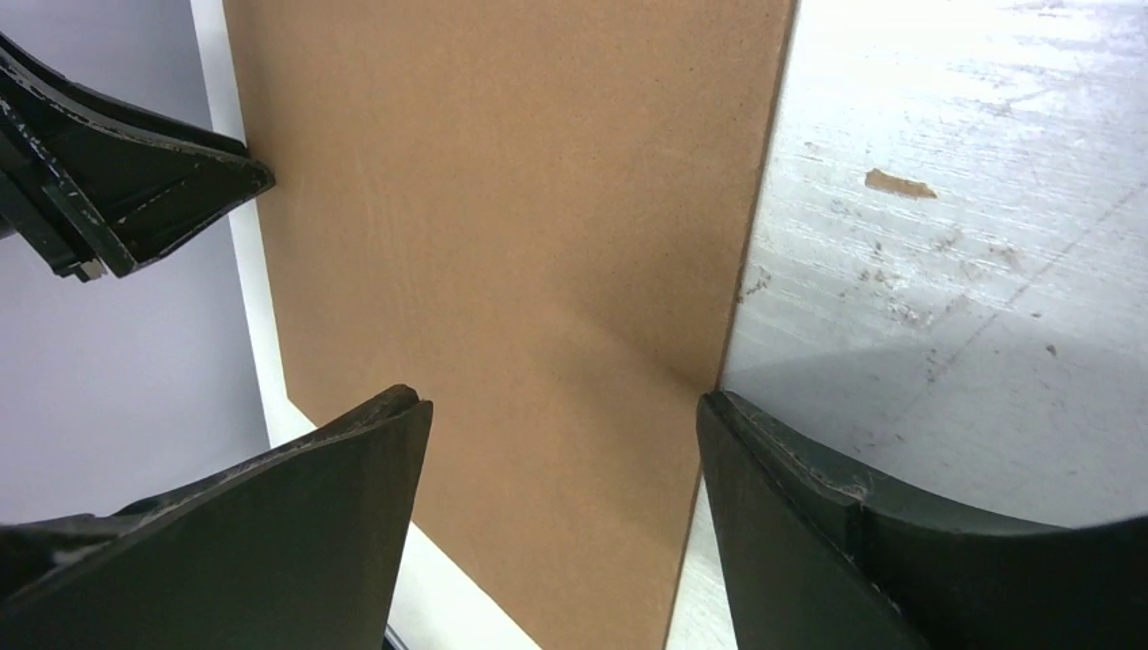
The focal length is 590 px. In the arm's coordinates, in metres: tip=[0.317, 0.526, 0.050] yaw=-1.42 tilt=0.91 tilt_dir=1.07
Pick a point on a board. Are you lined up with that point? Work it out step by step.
Board: at (515, 205)
Spot straight below the gripper: (628, 363)
Gap right in the image ≈ -0.046 m
Gap up in the image ≈ 0.039 m
Image right, in the arm's axes = (cos(yaw), sin(yaw)) = (cos(-1.42), sin(-1.42)) = (0.150, -0.989)
Image up, in the arm's axes = (-sin(yaw), cos(yaw)) = (0.989, 0.150)
Move = gap right × image right + gap up × image up = -0.046 × (0.150, -0.989) + 0.039 × (0.989, 0.150) = (0.032, 0.051) m
Target = tip + move = (0.317, 0.526) + (0.032, 0.051) = (0.349, 0.577) m
Length of the move = √(0.032² + 0.051²) = 0.060 m
Lined up (within 0.02 m)? 0.060 ≥ 0.02, so no
